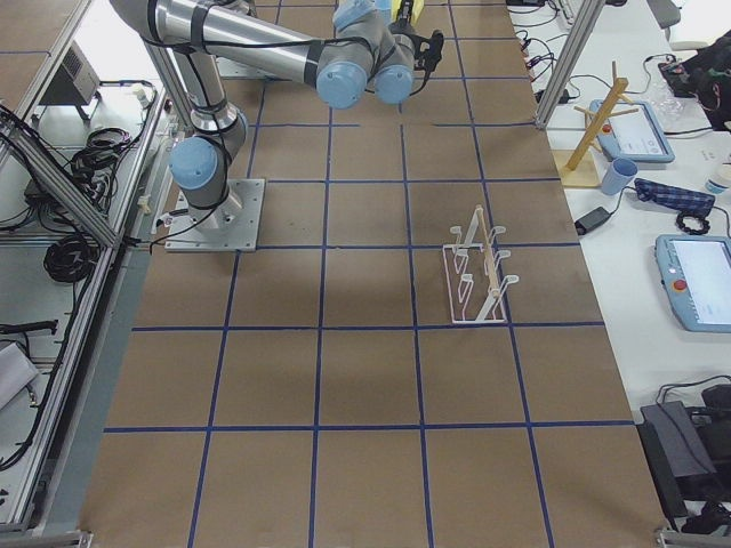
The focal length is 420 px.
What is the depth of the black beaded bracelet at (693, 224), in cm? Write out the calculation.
Actual span ≈ 9.5 cm
Edge pixels: (677, 224), (709, 224)
Apparent span = 709 - 677 = 32 px
Depth = focal length × actual span / apparent span = 420 × 9.5 / 32 = 124.7 cm
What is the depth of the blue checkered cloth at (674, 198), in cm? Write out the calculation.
Actual span ≈ 23.3 cm
Edge pixels: (636, 190), (713, 205)
Apparent span = √((713 - 636)² + (205 - 190)²) = 78 px
Depth = focal length × actual span / apparent span = 420 × 23.3 / 78 = 125.5 cm
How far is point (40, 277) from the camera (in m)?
1.87
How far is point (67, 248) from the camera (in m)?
1.94
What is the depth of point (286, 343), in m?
1.05
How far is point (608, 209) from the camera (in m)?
1.33
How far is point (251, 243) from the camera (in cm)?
118.0
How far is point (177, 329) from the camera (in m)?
1.06
